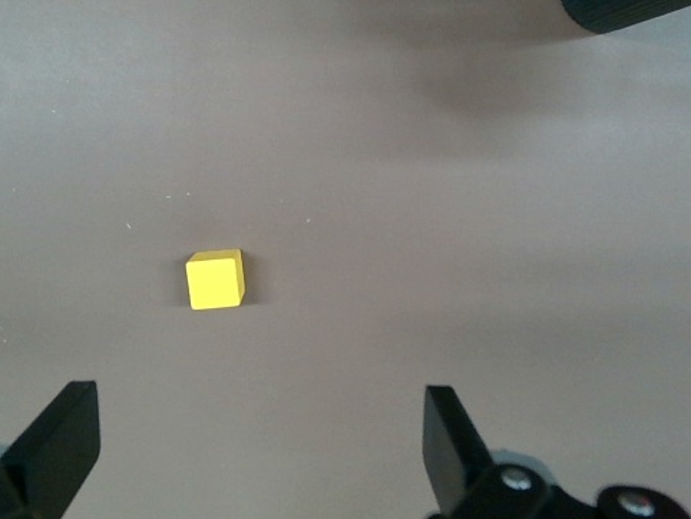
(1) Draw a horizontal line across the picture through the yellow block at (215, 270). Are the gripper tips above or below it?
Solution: below
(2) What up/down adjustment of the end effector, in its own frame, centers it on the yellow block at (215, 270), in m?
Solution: down by 0.057 meters
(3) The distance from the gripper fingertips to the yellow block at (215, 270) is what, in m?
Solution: approx 0.394 meters
